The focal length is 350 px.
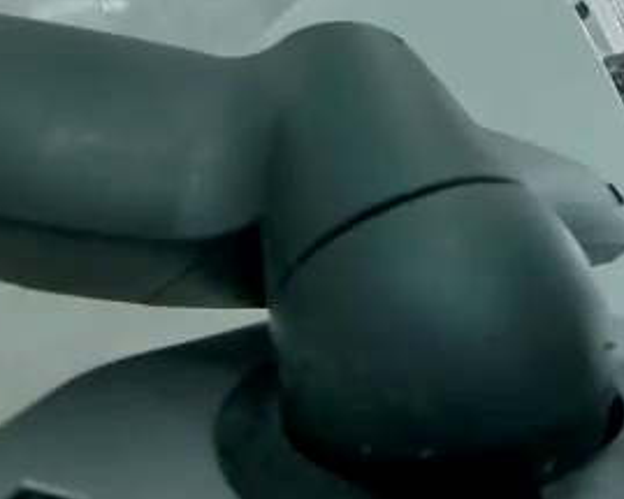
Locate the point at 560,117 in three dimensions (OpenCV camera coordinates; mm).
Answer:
(444, -221, 497)

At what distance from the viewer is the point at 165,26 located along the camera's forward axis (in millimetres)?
534

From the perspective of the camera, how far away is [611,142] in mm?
478

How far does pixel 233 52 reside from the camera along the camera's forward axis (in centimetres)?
63.3

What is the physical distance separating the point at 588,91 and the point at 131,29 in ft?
2.584

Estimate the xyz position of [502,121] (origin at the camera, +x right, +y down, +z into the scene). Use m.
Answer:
(0.347, -0.226, 0.556)

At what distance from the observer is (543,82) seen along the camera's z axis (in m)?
0.470

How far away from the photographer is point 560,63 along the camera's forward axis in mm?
434

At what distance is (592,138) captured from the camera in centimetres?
49.1

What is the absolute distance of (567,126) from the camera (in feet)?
1.644

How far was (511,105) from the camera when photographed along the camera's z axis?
527 mm

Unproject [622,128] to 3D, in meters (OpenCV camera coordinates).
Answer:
(0.563, -0.187, 0.450)

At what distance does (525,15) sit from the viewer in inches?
16.15
